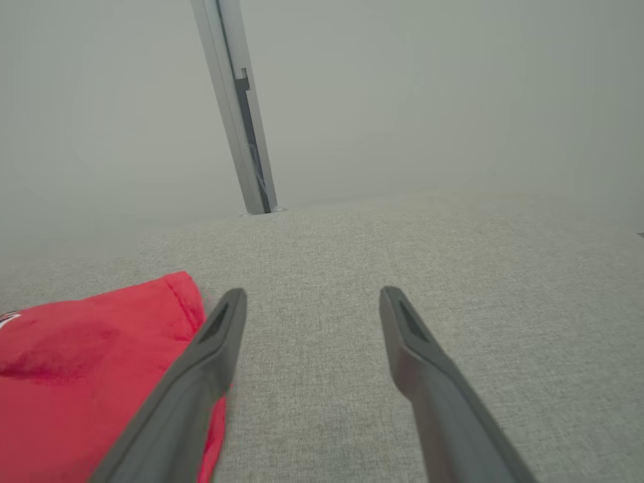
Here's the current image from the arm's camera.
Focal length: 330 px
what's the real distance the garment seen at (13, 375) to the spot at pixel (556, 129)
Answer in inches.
33.3 in
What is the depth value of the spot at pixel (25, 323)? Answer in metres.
0.184 m
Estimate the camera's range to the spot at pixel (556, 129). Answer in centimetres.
66.3 cm
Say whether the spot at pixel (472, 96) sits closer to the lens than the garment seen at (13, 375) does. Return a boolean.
False
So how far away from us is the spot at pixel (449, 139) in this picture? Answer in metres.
0.664 m
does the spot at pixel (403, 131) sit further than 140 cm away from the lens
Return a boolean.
False
